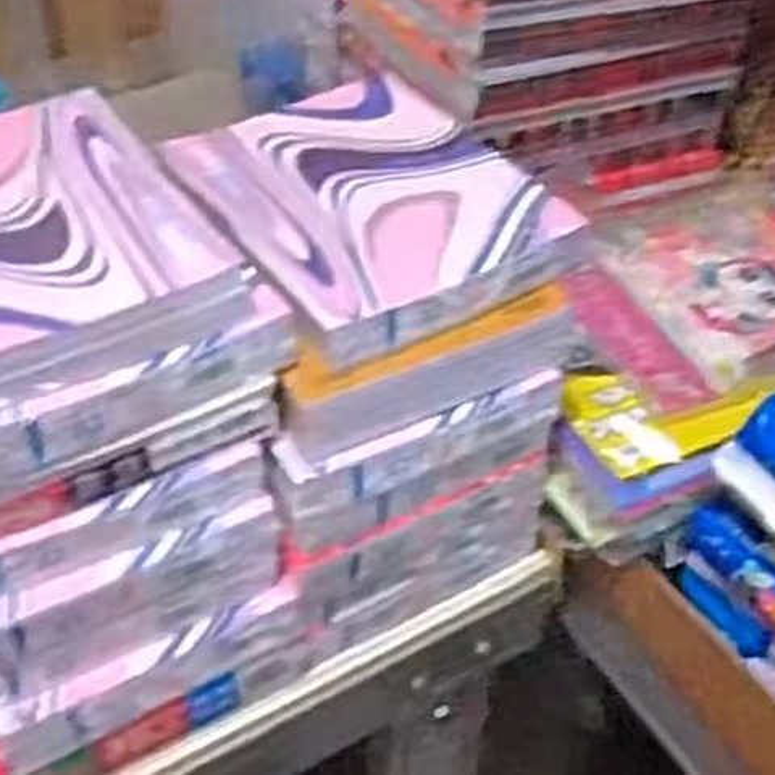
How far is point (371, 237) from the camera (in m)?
0.64
